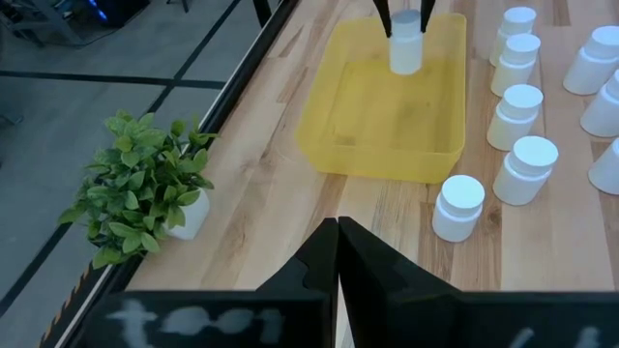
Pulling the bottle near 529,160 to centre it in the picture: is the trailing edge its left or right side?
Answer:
Right.
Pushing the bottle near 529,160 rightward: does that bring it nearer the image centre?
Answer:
No.
